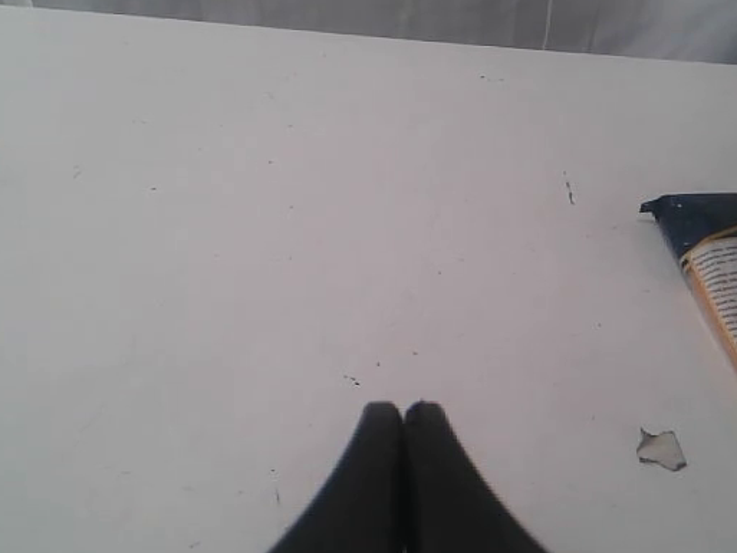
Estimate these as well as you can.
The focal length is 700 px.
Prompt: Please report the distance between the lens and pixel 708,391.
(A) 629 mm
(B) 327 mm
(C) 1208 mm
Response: B

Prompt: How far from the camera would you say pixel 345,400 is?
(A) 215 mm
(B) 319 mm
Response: B

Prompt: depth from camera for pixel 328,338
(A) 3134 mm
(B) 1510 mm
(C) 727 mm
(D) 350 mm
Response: D

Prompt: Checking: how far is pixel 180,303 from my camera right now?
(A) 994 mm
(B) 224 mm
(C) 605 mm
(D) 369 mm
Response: D

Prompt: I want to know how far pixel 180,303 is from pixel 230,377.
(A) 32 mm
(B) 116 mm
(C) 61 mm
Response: C

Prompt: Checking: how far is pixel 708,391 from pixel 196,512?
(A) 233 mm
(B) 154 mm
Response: A

